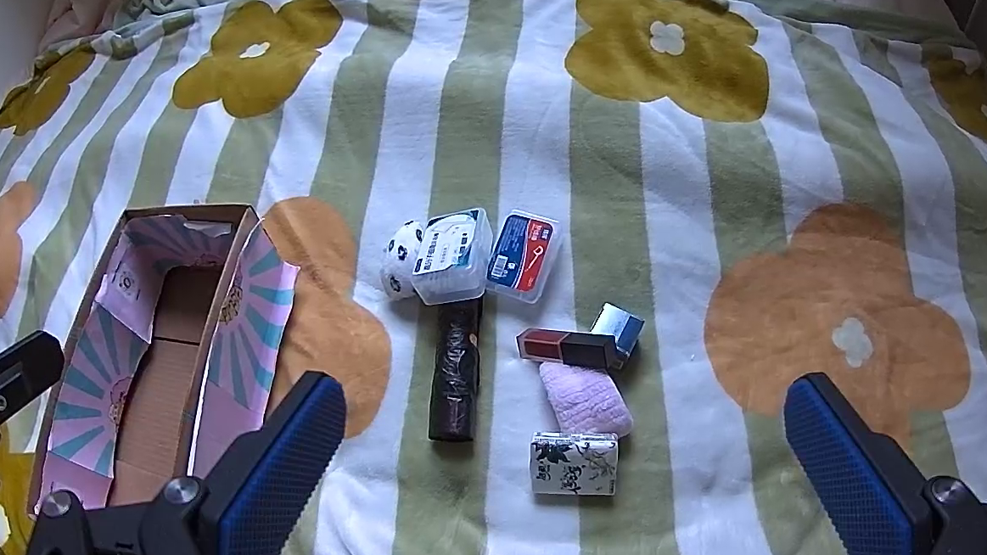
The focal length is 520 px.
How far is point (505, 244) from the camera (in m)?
0.459
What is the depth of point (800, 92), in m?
0.541
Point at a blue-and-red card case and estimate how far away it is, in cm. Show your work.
Position in the image: (524, 255)
Endpoints: (509, 297), (537, 214)
Apparent span = √((537 − 509)² + (297 − 214)²) = 88 px
True span ≈ 7.9 cm
Depth = focal length × true span / apparent span = 520 × 7.9 / 88 = 46.7 cm
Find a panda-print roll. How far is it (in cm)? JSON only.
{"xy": [399, 266], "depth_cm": 43.7}
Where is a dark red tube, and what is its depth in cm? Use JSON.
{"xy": [575, 349], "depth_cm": 39.9}
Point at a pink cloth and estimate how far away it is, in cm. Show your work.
Position in the image: (586, 398)
Endpoints: (546, 397), (624, 402)
Apparent span = √((624 − 546)² + (402 − 397)²) = 78 px
True span ≈ 5.9 cm
Depth = focal length × true span / apparent span = 520 × 5.9 / 78 = 39.3 cm
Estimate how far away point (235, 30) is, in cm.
64.9
